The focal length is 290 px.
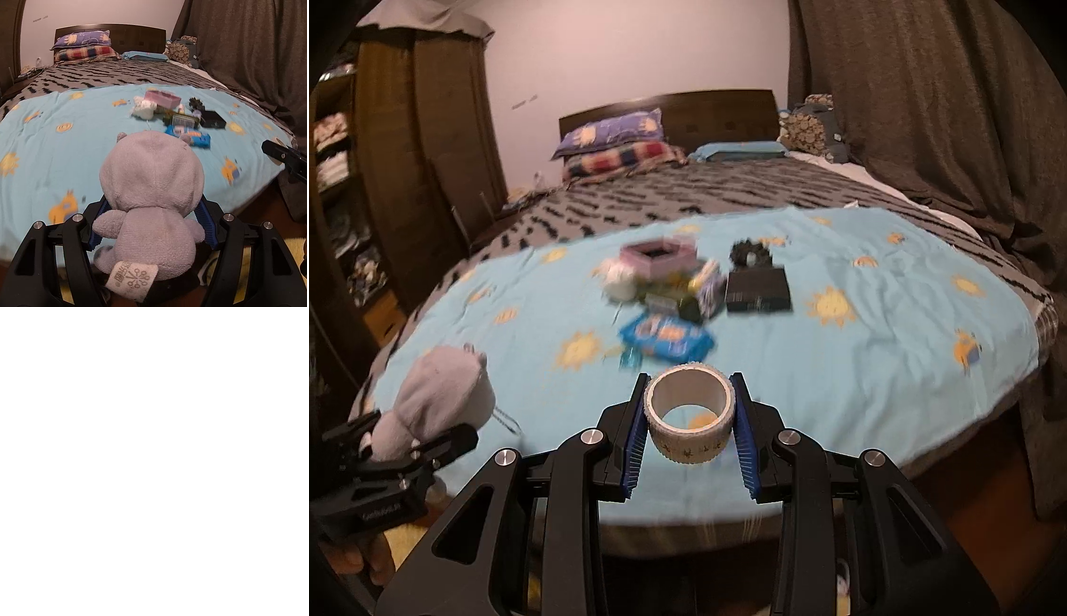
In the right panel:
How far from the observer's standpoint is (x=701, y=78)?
1.47 m

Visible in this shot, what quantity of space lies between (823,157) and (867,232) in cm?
120.7

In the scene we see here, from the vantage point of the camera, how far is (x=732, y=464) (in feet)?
0.63

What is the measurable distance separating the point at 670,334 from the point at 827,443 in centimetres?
17.0

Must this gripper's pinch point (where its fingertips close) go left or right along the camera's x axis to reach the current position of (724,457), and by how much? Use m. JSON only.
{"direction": "right", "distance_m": 0.026}

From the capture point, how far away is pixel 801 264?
379 mm

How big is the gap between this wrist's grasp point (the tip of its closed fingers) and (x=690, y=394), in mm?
10

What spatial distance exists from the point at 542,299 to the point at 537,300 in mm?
11

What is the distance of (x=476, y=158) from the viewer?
137.2cm

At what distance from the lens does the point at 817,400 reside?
0.21 meters

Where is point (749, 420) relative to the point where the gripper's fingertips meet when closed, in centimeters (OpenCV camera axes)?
(2.0, 0.0, -3.9)

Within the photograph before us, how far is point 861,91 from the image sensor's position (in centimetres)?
86.8

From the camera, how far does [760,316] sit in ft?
0.99

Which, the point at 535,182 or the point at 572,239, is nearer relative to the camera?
the point at 572,239

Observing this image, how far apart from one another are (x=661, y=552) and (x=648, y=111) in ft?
6.71

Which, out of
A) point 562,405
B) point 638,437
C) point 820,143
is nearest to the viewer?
point 638,437

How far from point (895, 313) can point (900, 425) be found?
13.6 cm

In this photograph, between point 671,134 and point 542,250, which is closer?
point 542,250

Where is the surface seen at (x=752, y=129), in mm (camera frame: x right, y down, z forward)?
(442, -1218, 1643)

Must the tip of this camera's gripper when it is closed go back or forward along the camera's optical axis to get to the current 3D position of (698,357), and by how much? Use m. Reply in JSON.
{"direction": "forward", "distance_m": 0.130}

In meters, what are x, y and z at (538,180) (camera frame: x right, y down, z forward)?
(-1.050, -0.934, 1.723)

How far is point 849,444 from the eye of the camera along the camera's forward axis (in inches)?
7.39

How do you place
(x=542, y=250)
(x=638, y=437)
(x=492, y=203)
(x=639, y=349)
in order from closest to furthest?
1. (x=638, y=437)
2. (x=639, y=349)
3. (x=542, y=250)
4. (x=492, y=203)

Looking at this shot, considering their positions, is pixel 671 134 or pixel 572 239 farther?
pixel 671 134

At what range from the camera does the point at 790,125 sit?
4.996 ft

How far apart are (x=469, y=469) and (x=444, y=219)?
5.094ft

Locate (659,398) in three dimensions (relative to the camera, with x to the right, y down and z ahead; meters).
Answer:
(-0.011, 0.034, 0.111)
